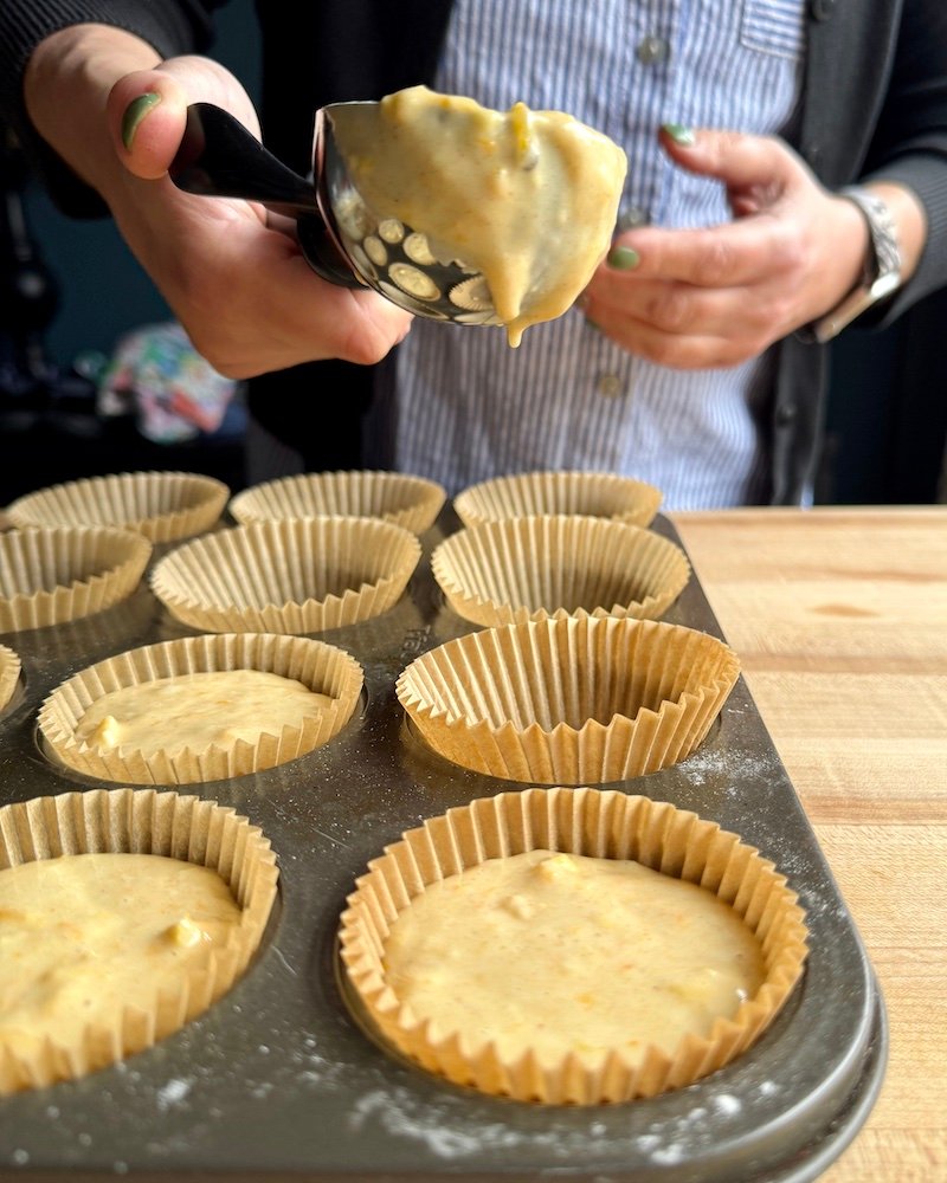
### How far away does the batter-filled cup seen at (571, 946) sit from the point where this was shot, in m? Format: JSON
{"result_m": 0.281}

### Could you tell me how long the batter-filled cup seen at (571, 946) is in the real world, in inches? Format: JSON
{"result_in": 2.9}

